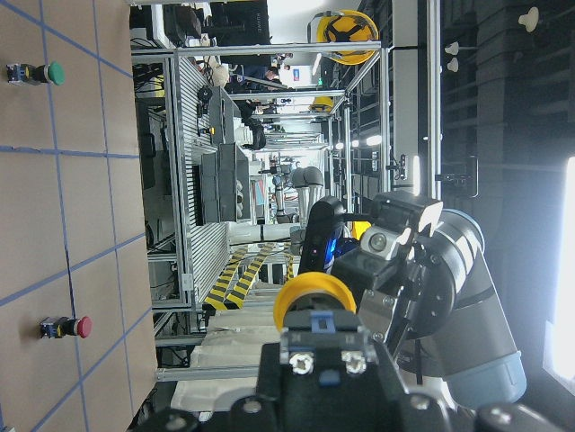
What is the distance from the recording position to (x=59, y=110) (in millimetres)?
838

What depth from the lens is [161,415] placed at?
10.3cm

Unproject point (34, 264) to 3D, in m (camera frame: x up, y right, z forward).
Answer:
(-0.082, -0.453, 0.737)

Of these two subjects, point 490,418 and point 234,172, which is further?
point 234,172

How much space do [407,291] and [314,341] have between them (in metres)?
0.135

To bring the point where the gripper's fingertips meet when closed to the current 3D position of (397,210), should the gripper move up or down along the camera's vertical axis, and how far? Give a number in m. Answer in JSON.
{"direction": "up", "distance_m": 0.061}

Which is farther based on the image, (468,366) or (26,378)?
(26,378)

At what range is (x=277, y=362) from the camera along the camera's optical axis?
12.7 centimetres

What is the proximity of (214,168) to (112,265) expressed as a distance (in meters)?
1.113

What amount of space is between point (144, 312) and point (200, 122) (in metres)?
1.265

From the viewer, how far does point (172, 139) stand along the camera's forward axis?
1.841 meters

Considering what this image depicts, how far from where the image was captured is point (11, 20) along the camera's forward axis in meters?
0.695

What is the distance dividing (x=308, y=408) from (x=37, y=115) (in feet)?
2.739

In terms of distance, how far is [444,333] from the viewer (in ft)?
1.293

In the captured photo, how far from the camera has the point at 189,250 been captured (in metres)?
1.911

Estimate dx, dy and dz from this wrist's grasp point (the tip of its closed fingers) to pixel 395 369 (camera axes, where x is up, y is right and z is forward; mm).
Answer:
(14, 18, -41)

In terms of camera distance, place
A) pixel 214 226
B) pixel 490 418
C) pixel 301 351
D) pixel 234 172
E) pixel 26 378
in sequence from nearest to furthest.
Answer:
pixel 490 418, pixel 301 351, pixel 26 378, pixel 234 172, pixel 214 226

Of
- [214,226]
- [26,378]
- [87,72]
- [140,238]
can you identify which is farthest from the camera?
[214,226]

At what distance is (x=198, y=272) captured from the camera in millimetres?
2061

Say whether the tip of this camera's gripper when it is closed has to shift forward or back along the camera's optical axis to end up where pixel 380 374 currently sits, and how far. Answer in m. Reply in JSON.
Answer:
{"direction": "back", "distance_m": 0.042}

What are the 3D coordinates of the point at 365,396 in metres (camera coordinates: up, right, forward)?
(-0.048, 0.020, 0.113)

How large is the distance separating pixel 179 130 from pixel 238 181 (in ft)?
1.582

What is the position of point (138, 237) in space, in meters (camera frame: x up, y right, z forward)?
(-0.059, -0.457, 1.261)

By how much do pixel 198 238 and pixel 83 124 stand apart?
1201 mm

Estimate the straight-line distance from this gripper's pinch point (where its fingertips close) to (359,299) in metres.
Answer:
0.057

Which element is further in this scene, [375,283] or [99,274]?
[99,274]

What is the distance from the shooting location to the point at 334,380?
119 millimetres
